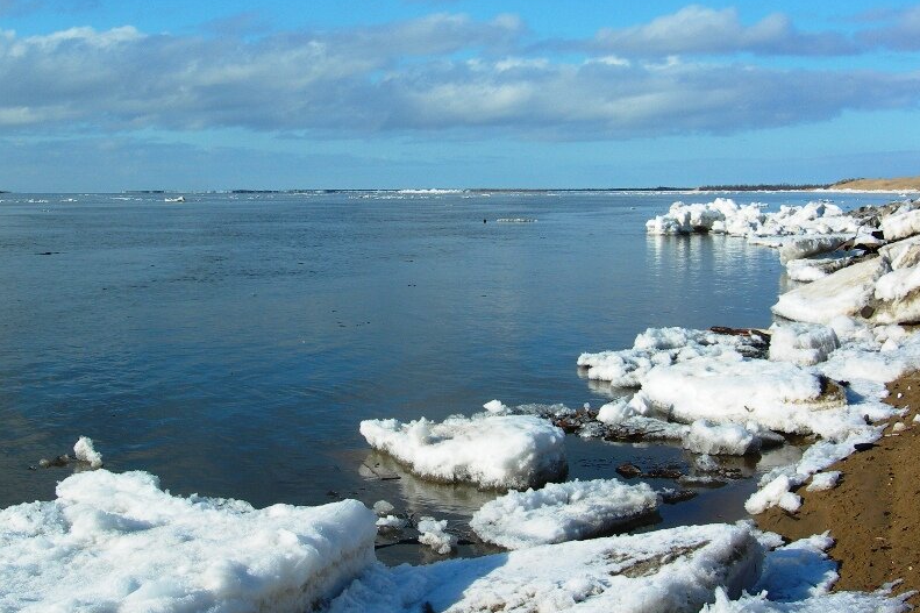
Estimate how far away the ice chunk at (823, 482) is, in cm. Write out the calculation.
Edges: (807, 485), (839, 481)
Real span ≈ 34.5 cm
Apparent span = √((839 - 807)² + (485 - 481)²) = 32 px
Focal length ≈ 900 px
Depth = focal length · real span / apparent span = 900 · 34.5 / 32 = 970.3 cm
